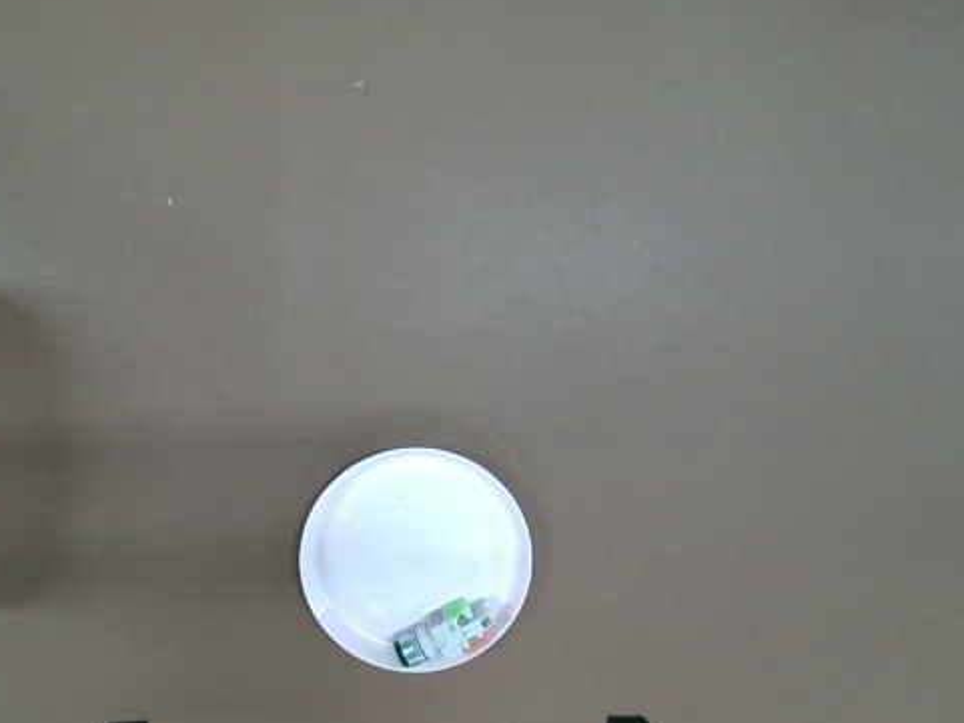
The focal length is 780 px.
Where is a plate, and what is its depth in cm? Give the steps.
Position in the image: (413, 529)
Opposite edges: (335, 641), (496, 479)
Size in pixels = sqrt((496 - 335)**2 + (641 - 479)**2) = 228 px
Actual size ~ 18.4 cm
Distance = focal length * actual size / size in pixels = 780 * 18.4 / 228 = 62.9 cm
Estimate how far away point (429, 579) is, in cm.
63.4
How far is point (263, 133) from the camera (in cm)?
58.1
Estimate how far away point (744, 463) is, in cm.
62.8
